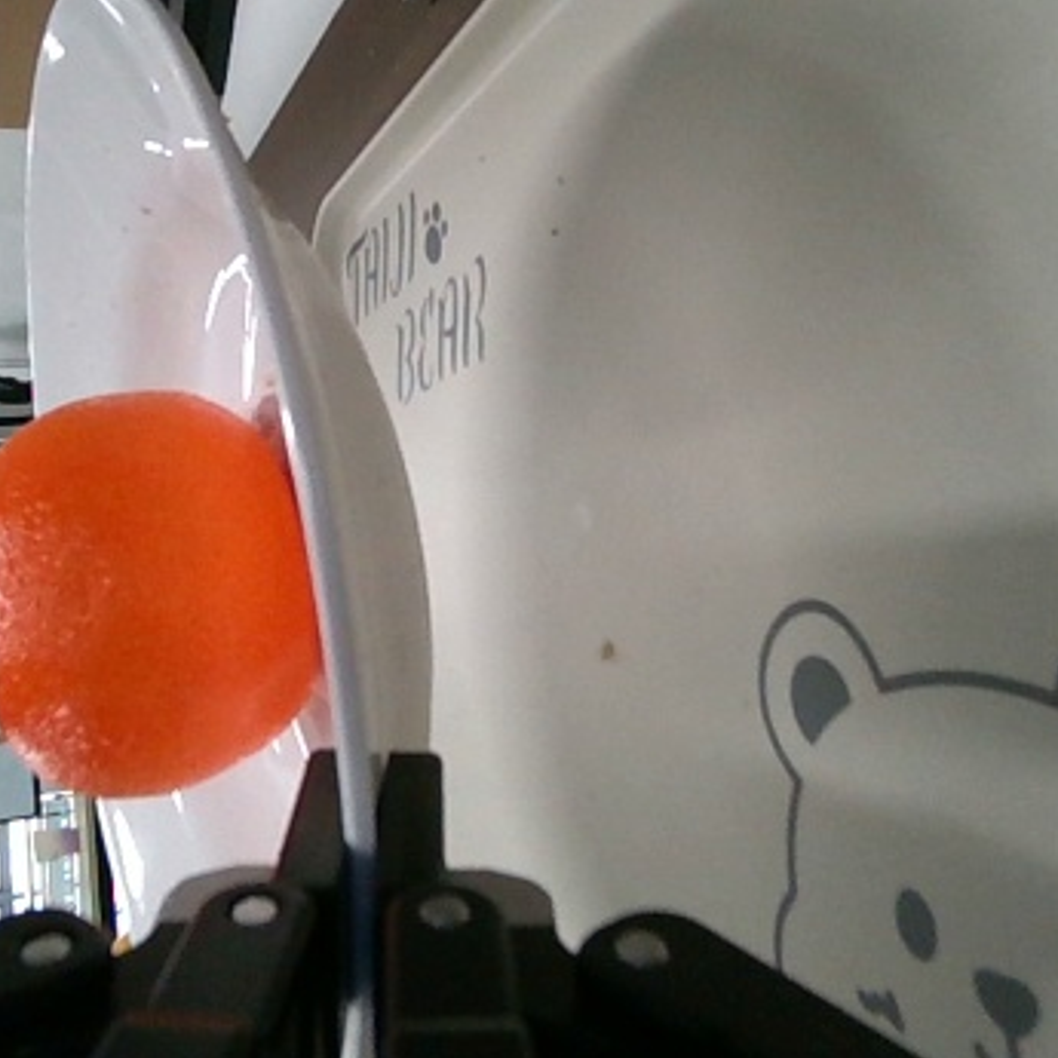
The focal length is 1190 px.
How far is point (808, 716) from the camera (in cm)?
20.2
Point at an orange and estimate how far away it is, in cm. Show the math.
Pixel: (142, 575)
Endpoints: (119, 397), (168, 789)
Size in the image = sqrt((168 - 119)^2 + (789 - 397)^2) = 395 px
True size: about 6.6 cm
Depth = focal length * true size / size in the image = 1190 * 6.6 / 395 = 19.9 cm
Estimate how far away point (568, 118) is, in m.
0.27
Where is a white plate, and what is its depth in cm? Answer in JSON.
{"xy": [866, 237], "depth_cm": 18.4}
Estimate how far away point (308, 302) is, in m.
0.16
